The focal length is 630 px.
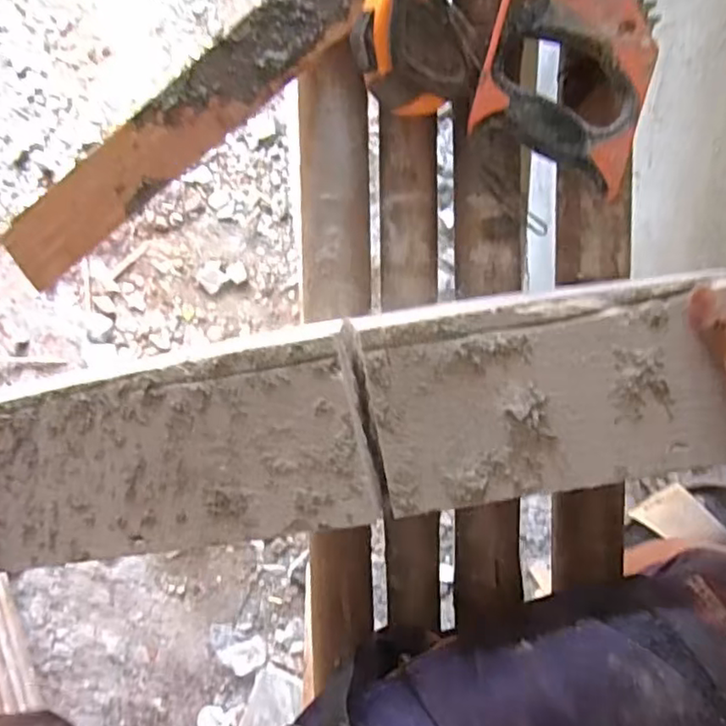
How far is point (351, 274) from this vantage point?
1.607ft

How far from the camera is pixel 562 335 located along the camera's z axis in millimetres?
418

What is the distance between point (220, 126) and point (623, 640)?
0.469m

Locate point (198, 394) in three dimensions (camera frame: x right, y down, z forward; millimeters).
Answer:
(-117, 22, 438)

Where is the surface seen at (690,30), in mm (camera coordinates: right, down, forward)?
(505, -517, 1005)

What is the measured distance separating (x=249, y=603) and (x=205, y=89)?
2265mm

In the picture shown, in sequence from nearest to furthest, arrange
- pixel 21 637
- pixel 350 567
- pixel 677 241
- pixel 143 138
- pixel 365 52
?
pixel 365 52
pixel 143 138
pixel 350 567
pixel 677 241
pixel 21 637

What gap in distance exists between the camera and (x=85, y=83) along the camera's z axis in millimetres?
2207

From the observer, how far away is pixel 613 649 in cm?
44.1

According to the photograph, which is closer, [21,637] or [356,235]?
[356,235]

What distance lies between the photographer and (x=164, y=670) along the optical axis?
2.407 m

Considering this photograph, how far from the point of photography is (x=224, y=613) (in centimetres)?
240.7

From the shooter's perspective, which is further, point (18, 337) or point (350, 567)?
point (18, 337)

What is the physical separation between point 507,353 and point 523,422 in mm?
46

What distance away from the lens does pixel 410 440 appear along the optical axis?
0.428 meters

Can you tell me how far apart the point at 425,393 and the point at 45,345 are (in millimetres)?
2251

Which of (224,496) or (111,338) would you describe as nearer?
(224,496)

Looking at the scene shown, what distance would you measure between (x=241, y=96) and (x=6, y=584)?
236.1cm

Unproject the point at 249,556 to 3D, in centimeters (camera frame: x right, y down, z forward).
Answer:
(-44.4, 74.9, 242.0)

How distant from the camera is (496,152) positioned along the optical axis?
47.8cm

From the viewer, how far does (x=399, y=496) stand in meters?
0.434

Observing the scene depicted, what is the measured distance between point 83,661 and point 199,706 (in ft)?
1.592

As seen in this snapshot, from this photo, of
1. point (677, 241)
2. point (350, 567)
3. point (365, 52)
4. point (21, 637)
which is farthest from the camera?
point (21, 637)
